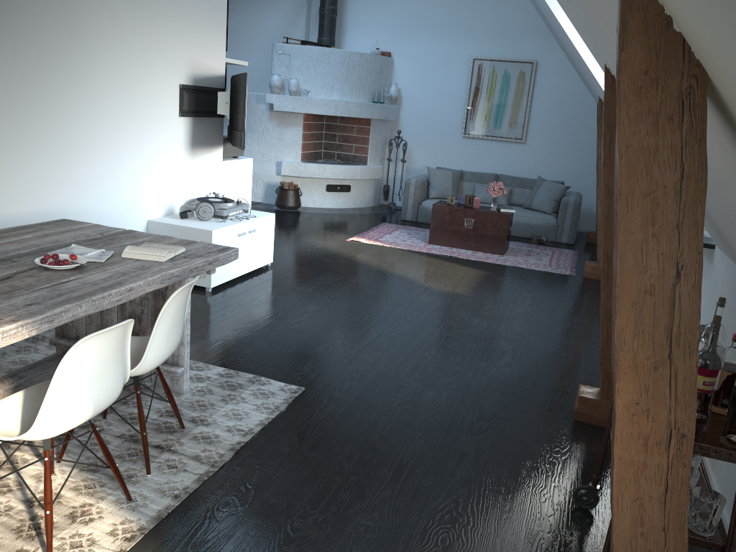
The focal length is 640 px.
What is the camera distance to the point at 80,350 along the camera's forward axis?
1.99 metres

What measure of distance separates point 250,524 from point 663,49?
6.81 feet

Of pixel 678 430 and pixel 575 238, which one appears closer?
pixel 678 430

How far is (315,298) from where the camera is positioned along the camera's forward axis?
17.1 feet

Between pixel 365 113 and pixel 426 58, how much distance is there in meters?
1.38

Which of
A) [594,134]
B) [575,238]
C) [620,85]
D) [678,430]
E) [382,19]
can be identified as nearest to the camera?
[620,85]

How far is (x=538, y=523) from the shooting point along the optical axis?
256cm

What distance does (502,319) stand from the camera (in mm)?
5106

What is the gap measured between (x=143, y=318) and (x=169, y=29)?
2.80m

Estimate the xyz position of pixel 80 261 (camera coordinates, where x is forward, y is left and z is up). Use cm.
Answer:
(275, 124, 6)

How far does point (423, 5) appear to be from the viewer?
971cm

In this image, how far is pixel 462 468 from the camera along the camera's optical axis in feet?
9.51

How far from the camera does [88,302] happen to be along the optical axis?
91.9 inches

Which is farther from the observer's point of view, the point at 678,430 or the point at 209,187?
the point at 209,187

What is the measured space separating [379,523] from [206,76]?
440cm

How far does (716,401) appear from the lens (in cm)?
201

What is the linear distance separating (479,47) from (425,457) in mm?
8008

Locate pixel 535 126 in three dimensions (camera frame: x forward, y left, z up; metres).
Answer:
(9.57, -2.51, 2.24)

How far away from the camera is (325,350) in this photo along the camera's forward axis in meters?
4.14

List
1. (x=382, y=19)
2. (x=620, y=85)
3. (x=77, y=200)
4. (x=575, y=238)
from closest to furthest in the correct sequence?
(x=620, y=85), (x=77, y=200), (x=575, y=238), (x=382, y=19)

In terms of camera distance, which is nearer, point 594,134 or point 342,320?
point 342,320

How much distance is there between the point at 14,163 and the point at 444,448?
3045mm

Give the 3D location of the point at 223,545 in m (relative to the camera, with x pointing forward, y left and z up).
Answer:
(2.27, 0.52, -0.96)
